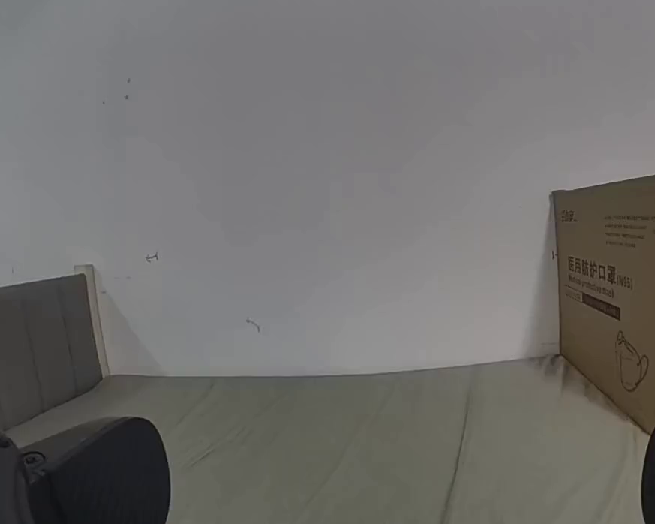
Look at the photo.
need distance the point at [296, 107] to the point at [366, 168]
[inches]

11.1 in

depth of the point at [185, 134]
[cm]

128.2 cm

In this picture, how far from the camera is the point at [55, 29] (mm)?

1348 mm

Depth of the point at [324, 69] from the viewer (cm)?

119.1 cm

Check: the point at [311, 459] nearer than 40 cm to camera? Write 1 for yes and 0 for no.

0

